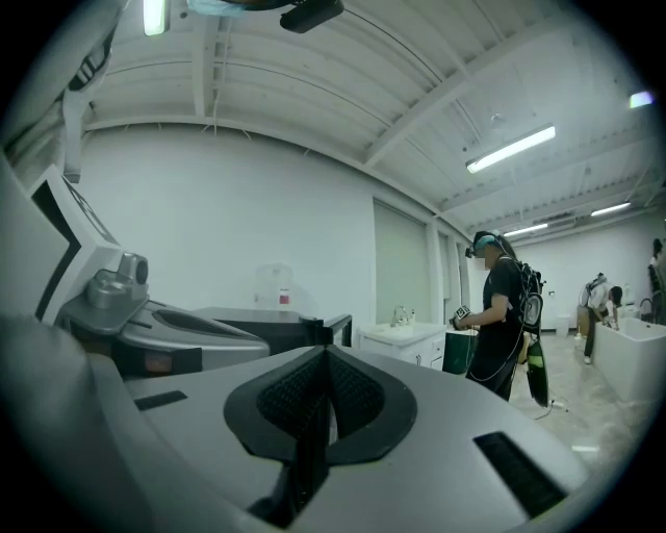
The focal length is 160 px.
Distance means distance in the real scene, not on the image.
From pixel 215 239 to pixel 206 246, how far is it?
0.085 meters

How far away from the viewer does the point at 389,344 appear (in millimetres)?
1160

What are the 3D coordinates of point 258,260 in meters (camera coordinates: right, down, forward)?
(-0.577, -0.046, 1.171)

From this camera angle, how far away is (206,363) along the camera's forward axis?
76 millimetres

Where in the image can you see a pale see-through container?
(273, 284)

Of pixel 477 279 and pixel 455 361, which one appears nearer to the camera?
pixel 455 361

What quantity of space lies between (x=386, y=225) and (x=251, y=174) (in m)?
1.737

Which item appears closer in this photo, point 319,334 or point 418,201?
point 319,334

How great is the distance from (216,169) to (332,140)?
1.230m

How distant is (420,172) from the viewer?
6.059 feet

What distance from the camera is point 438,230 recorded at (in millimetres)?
2871

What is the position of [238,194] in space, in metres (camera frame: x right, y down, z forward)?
(-0.787, -0.612, 1.148)

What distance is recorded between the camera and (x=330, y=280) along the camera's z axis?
1435mm

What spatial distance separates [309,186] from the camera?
1467mm

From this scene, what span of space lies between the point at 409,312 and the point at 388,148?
1940 mm

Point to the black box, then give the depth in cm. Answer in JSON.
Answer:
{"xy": [265, 325], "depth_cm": 35.2}

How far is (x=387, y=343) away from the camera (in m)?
1.177

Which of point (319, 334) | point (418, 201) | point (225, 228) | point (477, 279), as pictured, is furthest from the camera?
point (477, 279)

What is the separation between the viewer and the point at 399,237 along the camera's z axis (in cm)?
218.1
